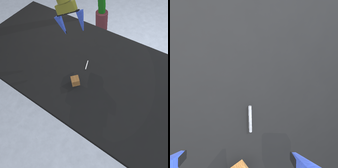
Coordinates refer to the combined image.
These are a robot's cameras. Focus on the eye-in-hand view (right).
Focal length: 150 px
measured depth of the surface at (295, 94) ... 36.8 centimetres.
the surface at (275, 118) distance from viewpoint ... 36.6 centimetres.
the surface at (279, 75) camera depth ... 33.7 centimetres.
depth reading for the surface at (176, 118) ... 27.9 centimetres.
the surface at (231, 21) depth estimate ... 26.9 centimetres.
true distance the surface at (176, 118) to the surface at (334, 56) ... 38.0 centimetres.
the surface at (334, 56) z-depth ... 38.0 centimetres.
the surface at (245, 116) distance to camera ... 33.3 centimetres.
